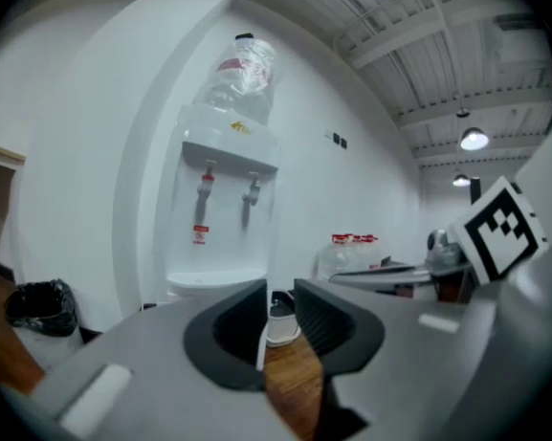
Operator: Order the spot at pixel x=148, y=235 and the spot at pixel x=371, y=209 by distance to the camera: which is closest?
Robot: The spot at pixel x=148, y=235.
Operator: How far is it from the spot at pixel x=360, y=104 over to the spot at pixel x=230, y=242 in cm?
Robot: 232.8 cm.
Operator: At what distance from the camera does the spot at pixel x=225, y=215 appear in cm?
Robot: 33.3 cm.
